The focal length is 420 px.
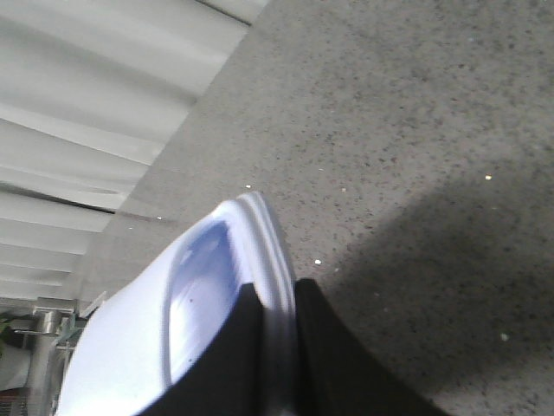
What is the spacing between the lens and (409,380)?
0.250 metres

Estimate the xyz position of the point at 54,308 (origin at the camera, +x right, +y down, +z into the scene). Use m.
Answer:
(-0.551, 0.268, 1.042)

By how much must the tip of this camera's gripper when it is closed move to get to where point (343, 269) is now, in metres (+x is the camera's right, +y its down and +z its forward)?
(0.046, 0.021, 0.199)

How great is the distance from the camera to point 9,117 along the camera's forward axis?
65.5cm

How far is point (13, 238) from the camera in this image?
100.8 centimetres

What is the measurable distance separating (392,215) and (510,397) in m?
0.123

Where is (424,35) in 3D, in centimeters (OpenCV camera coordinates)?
(10.2, -11.5, 30.2)

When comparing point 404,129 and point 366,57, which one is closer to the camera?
point 404,129

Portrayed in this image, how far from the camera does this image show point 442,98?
0.907 feet

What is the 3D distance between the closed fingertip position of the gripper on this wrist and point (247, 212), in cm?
3.1

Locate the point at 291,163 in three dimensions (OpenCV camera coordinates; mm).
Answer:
(11, -34, 407)

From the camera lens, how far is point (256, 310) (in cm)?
9.6

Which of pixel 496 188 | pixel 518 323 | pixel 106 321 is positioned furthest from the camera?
pixel 496 188

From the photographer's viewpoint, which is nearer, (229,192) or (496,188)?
(496,188)

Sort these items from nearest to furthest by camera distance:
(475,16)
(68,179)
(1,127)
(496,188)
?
(496,188)
(475,16)
(1,127)
(68,179)

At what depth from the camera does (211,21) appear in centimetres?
55.3

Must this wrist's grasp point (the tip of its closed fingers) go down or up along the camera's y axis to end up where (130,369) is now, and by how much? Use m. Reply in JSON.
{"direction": "down", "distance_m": 0.026}

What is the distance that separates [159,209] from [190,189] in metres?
0.124

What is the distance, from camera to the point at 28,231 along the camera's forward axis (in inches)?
39.06

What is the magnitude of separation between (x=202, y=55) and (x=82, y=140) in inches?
10.88

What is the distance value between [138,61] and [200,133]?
135mm

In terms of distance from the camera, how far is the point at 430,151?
27.4 cm

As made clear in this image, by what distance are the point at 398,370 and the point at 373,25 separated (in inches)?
10.36

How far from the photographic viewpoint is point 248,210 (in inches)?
5.01

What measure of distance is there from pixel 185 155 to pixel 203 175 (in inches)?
3.73

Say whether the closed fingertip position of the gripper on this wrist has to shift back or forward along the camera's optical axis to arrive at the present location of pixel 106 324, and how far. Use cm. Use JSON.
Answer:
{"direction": "forward", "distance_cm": 5.0}

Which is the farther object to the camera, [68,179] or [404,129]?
[68,179]
